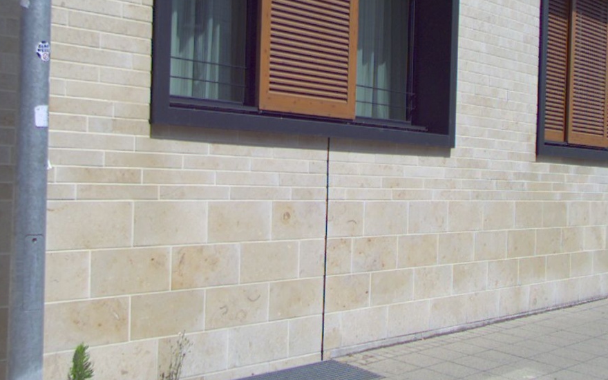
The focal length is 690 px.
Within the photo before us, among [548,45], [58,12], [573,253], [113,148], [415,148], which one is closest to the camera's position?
[58,12]

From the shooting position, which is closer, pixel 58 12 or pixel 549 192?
pixel 58 12

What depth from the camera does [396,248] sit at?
18.5 feet

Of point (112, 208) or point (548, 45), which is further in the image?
point (548, 45)

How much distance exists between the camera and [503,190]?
261 inches

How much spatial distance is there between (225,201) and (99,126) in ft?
3.27

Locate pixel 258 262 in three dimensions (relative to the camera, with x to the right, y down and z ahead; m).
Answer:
(-0.32, 0.47, 4.63)

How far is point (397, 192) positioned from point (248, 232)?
1.54m

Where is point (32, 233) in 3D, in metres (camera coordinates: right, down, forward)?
(-1.30, 0.20, 3.19)

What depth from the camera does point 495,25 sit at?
6.47 m

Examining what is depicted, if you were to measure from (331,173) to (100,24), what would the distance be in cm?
203

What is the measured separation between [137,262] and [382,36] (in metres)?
3.47

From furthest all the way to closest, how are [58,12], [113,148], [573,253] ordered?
[573,253]
[113,148]
[58,12]

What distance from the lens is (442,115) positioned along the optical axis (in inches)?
239

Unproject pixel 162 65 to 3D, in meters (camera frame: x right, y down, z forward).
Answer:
(-0.84, -0.71, 3.99)

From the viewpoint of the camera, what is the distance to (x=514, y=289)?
6.79 meters

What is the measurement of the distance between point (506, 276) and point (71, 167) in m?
4.47

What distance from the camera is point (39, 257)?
10.5 feet

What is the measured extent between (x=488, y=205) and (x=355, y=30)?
2.13 m

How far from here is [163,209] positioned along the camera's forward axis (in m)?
4.12

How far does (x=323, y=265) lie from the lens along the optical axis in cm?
508

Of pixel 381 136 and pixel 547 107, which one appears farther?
pixel 547 107

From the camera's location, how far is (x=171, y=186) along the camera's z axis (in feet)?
13.6
